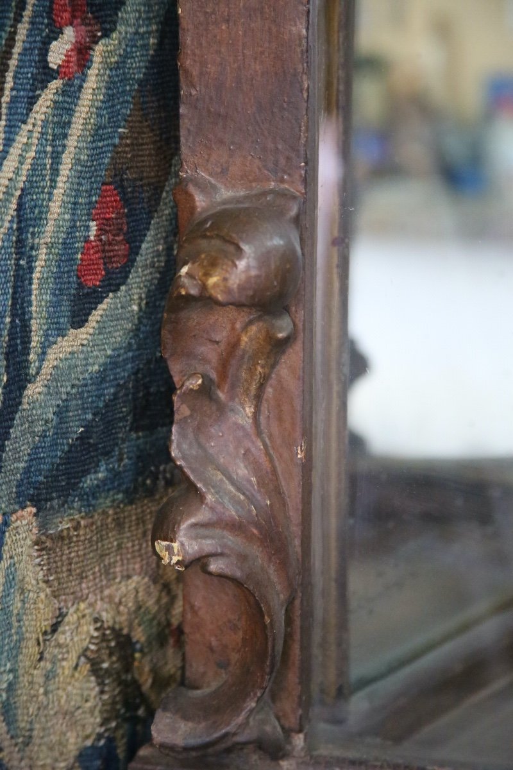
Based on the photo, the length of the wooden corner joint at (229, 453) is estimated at 20.0 cm.
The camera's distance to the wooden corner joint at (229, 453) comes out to 50.1 cm.
